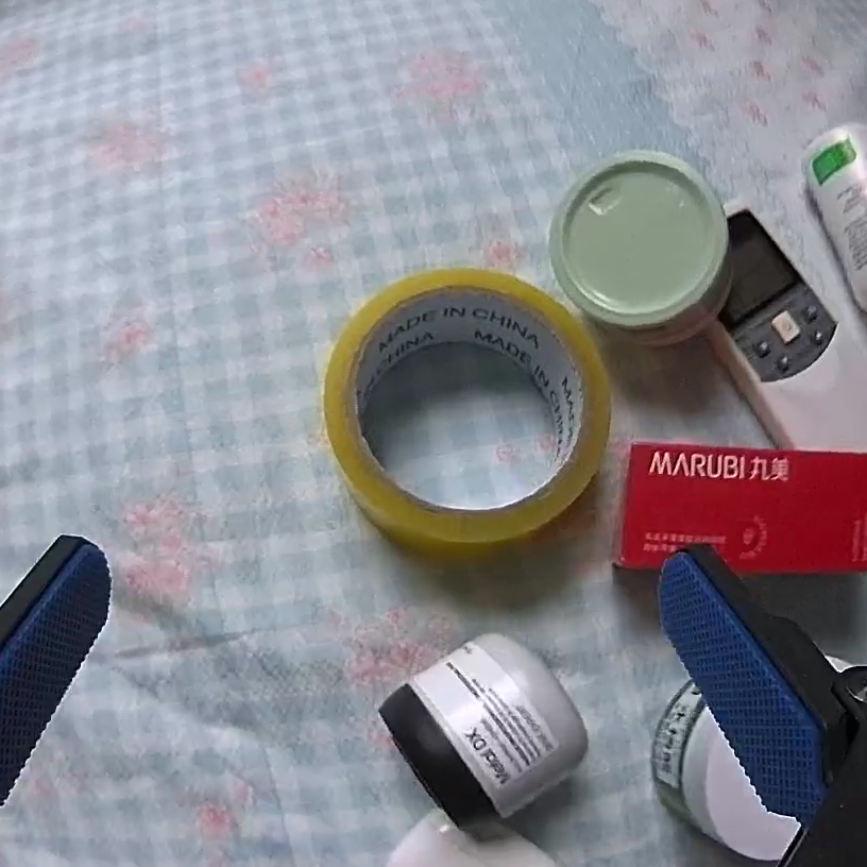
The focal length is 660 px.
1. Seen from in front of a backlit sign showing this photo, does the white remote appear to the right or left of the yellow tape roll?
right
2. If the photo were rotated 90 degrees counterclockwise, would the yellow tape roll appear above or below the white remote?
below
